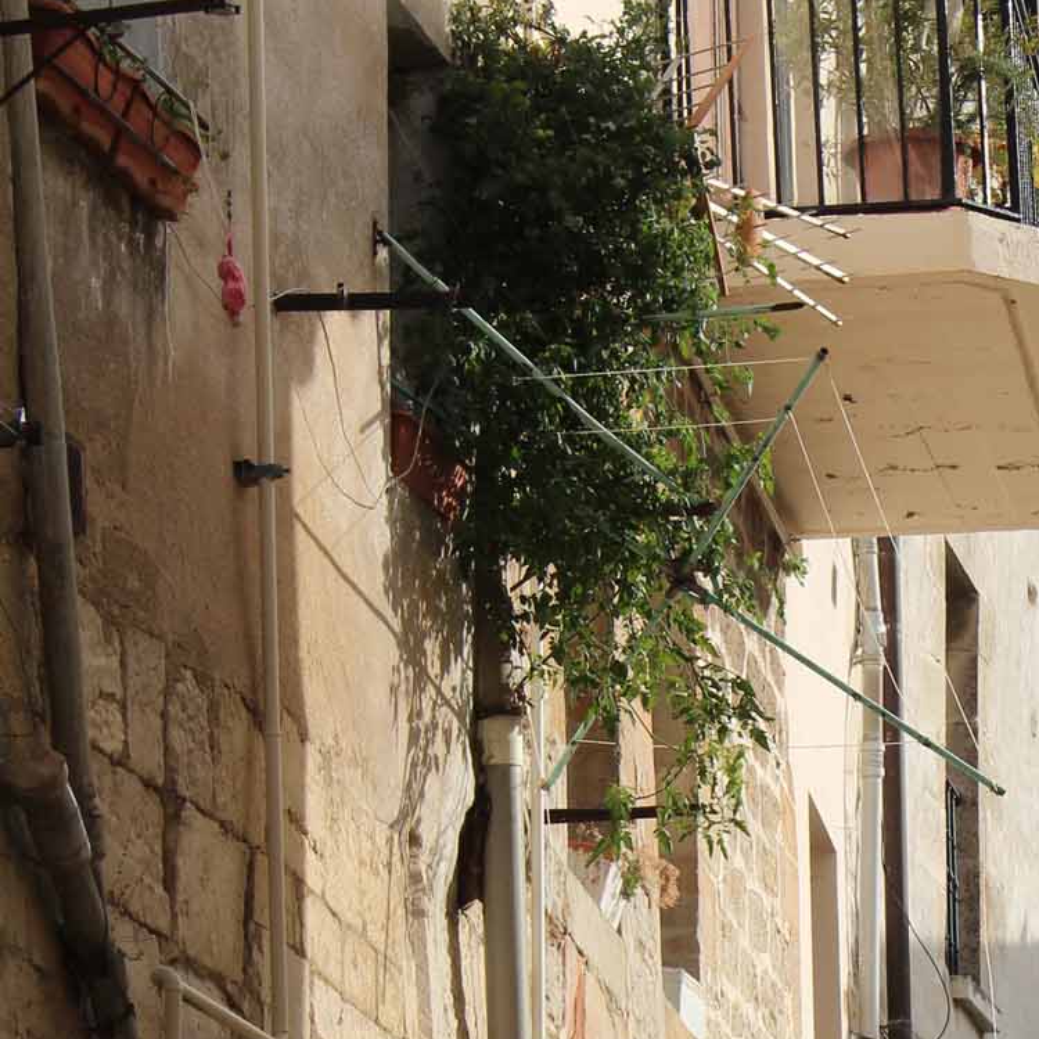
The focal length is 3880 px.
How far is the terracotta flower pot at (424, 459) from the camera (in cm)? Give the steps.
Edge pixels: (389, 416), (463, 510)
True span ≈ 28.0 cm
Span in pixels = √((463 - 389)² + (510 - 416)²) = 120 px
Depth = focal length × true span / span in pixels = 3880 × 28.0 / 120 = 905.3 cm
